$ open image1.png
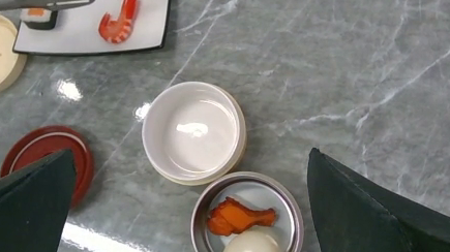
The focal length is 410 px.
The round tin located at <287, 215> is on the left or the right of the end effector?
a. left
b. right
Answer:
b
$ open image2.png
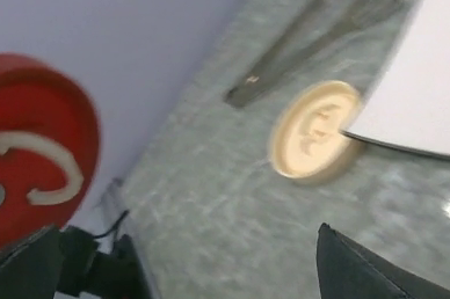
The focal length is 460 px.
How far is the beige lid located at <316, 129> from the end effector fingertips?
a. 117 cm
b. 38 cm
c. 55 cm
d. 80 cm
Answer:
b
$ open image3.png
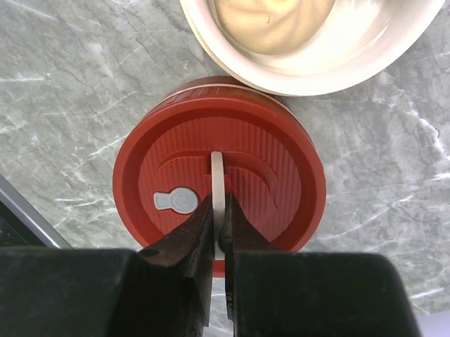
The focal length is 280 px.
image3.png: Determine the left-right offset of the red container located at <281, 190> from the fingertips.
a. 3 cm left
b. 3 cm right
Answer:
b
